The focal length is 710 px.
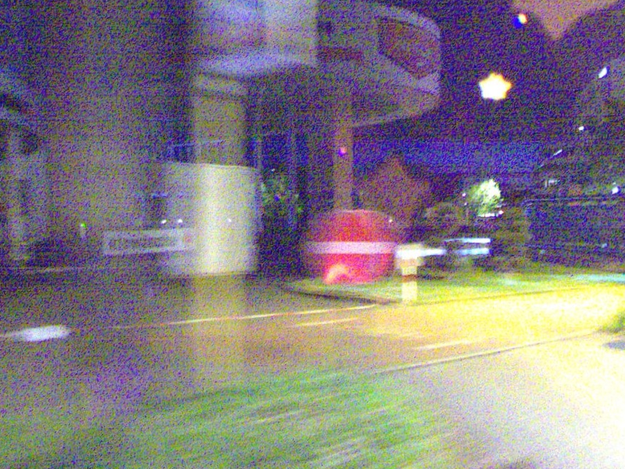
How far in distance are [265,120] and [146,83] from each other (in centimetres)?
6185

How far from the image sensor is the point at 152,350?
7642 mm

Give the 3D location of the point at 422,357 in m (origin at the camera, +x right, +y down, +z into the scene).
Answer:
(1.21, 1.34, 8.30)

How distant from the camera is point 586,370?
8397 millimetres

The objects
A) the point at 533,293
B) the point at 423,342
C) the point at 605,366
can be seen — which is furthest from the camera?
the point at 533,293

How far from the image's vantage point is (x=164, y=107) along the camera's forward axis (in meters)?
54.1

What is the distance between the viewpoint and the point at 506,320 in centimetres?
1216

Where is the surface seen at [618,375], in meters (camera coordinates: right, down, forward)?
(3.27, 1.48, 8.31)

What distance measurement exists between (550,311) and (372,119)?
54.0 m

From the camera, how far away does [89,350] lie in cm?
750

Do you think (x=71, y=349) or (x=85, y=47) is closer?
(x=85, y=47)

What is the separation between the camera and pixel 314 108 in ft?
191

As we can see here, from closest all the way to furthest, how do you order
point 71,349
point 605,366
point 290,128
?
point 71,349 < point 605,366 < point 290,128

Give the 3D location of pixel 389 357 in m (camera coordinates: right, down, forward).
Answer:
(0.84, 1.34, 8.22)

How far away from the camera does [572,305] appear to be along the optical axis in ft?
50.6

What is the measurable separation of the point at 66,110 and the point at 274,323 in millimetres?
36869

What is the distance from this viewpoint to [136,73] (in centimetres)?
343

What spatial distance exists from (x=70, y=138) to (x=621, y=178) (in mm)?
51217

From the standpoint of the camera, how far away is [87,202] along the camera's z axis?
328cm

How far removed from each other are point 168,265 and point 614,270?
1679 centimetres

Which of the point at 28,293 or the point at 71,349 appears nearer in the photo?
the point at 71,349

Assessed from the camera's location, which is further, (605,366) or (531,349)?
(531,349)

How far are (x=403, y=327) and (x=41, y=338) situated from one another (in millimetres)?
5232
